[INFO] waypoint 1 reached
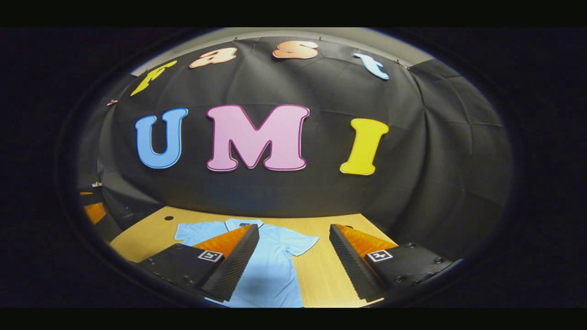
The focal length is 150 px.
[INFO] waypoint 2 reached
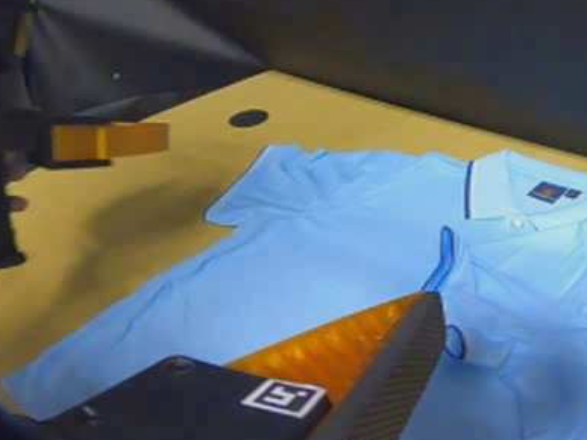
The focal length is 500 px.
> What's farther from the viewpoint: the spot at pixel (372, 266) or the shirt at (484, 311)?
Farther: the spot at pixel (372, 266)
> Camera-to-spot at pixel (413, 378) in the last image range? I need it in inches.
The camera is 5.0 inches from the spot at pixel (413, 378) in the last image.
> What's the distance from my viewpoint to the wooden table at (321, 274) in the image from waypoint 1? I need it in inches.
It's 13.2 inches away.
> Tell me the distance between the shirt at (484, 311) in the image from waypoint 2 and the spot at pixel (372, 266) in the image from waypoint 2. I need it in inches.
That's roughly 4.0 inches.
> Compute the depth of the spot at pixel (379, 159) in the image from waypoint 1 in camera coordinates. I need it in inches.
The depth is 24.3 inches.
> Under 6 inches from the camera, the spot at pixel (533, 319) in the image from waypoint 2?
no
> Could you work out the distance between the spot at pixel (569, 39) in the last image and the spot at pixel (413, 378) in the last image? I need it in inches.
Straight line: 13.9 inches.
